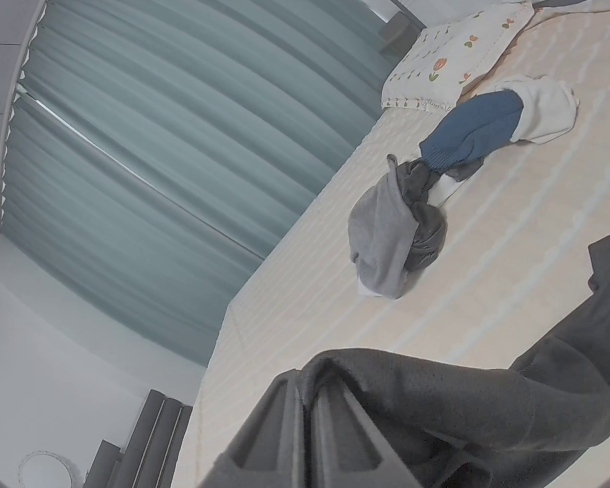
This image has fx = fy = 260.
**Question:** For the log: distance between point (159, 231) and point (196, 88)? Use m. Round it. Format: JSON
**Answer:** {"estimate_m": 1.0}

**Question:** I need to know which of point (132, 363) and point (266, 58) is farther from the camera. Format: JSON
**Answer:** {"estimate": "point (132, 363)"}

**Question:** What's the distance to point (514, 296) from the camera position? Use m. Round it. Format: JSON
**Answer:** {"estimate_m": 0.3}

**Question:** Need to know how much deeper point (159, 231) is than point (196, 88). Use m. Round it. Format: JSON
**Answer:** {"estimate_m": 0.4}

**Question:** Which is the more faraway one, point (107, 164) or point (258, 370)? Format: JSON
**Answer:** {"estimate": "point (107, 164)"}

**Question:** From point (514, 296), how far is point (266, 58)? Use m. Round it. Format: JSON
**Answer:** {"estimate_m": 1.6}

